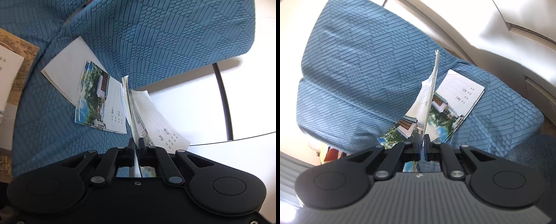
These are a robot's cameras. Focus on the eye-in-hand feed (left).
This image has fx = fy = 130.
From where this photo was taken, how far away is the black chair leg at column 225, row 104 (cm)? 42.8 cm
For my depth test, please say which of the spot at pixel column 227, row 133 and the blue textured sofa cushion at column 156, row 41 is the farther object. the spot at pixel column 227, row 133
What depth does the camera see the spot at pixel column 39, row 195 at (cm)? 3.8 cm
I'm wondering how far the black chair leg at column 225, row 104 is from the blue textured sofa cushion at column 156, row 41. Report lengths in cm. 34.2 cm
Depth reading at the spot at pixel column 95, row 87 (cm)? 34.9 cm
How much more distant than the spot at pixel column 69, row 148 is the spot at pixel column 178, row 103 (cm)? 27.7 cm
